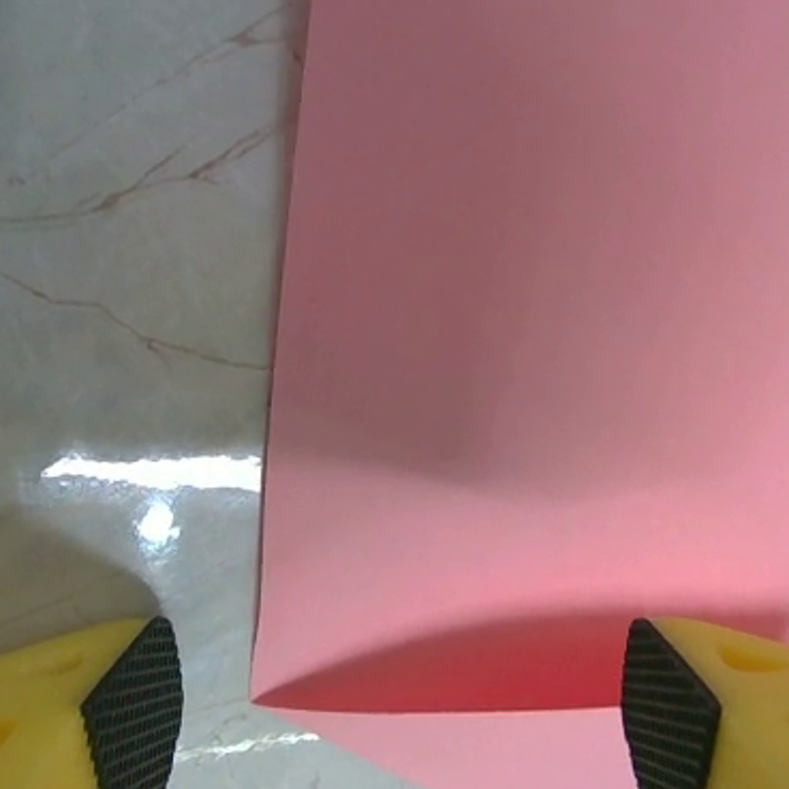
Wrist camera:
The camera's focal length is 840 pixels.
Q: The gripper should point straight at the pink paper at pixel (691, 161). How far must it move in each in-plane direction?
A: 3.8 cm right and 4.6 cm up should do it.
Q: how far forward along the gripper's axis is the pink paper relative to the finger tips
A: 4.1 cm in the pointing direction.
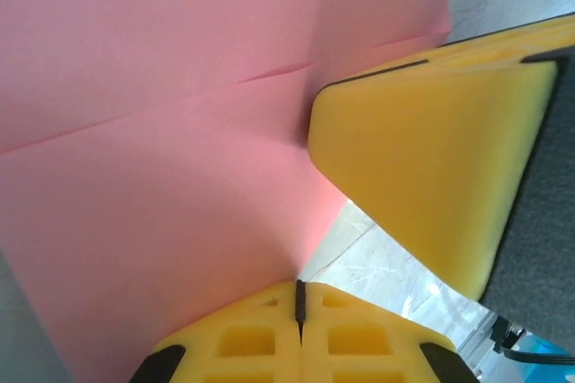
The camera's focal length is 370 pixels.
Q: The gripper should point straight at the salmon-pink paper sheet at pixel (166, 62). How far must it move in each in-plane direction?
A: 1.9 cm left and 6.2 cm up should do it.
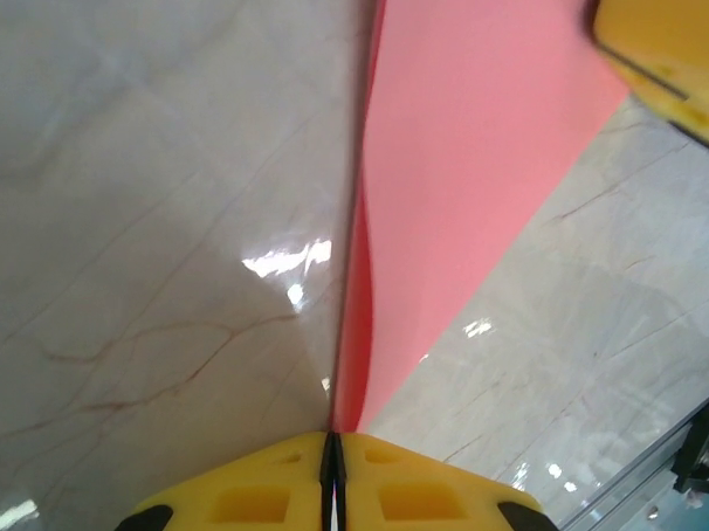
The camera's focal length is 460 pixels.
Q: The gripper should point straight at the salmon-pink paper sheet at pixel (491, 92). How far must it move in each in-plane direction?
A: 2.8 cm right and 6.7 cm up should do it.
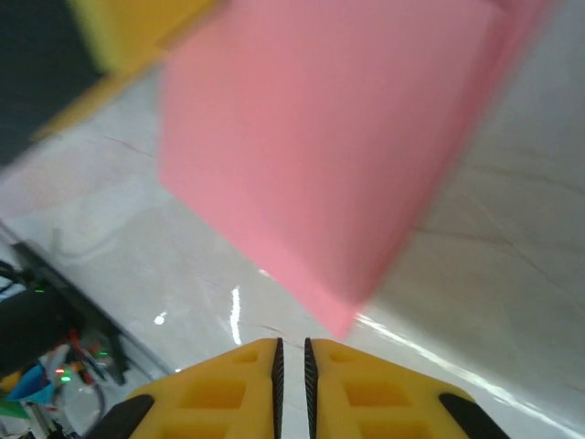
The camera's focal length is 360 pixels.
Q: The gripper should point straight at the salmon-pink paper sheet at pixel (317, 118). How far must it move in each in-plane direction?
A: 0.6 cm right and 5.5 cm up should do it.
